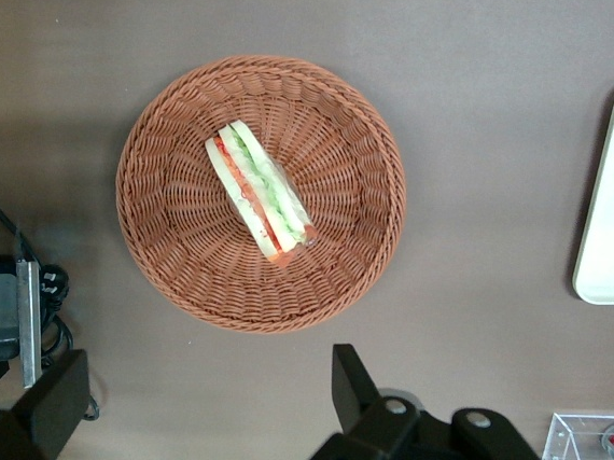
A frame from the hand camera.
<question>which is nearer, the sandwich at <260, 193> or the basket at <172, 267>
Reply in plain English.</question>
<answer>It's the sandwich.</answer>
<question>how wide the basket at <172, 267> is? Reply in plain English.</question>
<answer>About 289 millimetres, judging by the image.</answer>
